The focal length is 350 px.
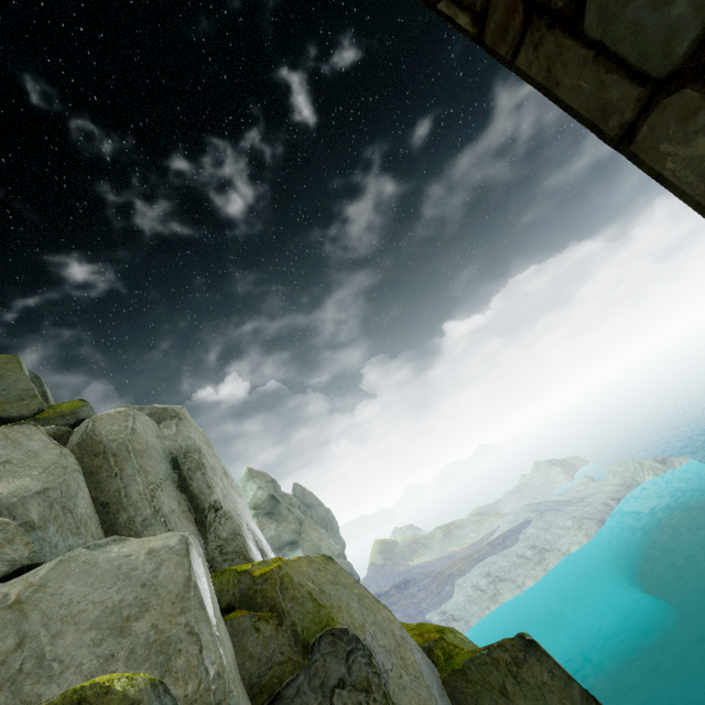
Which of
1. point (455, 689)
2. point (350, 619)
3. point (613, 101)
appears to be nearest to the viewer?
point (613, 101)

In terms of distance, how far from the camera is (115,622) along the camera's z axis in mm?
4801

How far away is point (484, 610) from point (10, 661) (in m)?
51.1

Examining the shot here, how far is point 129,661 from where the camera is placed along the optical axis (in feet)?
14.8

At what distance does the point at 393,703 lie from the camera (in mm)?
7793

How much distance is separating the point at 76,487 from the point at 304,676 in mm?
6823

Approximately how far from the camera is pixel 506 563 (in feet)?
156

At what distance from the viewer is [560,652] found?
32531 mm

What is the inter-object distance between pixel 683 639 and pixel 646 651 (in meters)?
3.35

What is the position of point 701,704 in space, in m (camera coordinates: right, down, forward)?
(27.06, 27.32, 27.36)

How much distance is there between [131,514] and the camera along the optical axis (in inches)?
392

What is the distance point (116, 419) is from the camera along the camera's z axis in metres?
11.6

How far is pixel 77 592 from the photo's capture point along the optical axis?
16.4 feet

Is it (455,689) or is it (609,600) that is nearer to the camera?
(455,689)

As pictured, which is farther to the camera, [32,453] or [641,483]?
[641,483]

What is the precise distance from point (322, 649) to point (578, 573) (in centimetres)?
4706

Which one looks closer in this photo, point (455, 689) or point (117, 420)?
point (455, 689)

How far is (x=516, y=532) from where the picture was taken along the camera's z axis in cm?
5438

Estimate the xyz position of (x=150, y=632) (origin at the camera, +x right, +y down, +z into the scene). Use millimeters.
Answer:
(-2766, 3837, 4824)

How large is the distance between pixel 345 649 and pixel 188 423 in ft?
38.5

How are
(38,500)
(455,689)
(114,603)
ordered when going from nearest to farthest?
(114,603)
(38,500)
(455,689)

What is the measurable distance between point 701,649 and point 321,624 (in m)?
41.1

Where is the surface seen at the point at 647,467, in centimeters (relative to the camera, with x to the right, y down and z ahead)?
(4535, 1772, 5425)
